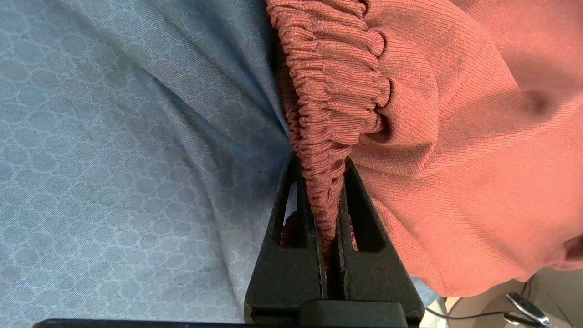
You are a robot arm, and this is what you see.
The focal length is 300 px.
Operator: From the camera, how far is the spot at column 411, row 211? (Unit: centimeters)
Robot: About 16.3 cm from the camera.
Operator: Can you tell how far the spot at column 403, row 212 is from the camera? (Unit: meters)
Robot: Approximately 0.162 m.
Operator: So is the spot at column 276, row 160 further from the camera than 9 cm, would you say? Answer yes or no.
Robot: Yes.
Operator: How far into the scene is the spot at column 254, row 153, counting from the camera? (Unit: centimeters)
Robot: Depth: 12.9 cm.
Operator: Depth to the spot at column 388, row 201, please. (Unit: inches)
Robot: 6.1 in or so.
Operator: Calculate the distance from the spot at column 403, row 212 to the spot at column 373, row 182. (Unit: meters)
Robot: I'd say 0.029 m.
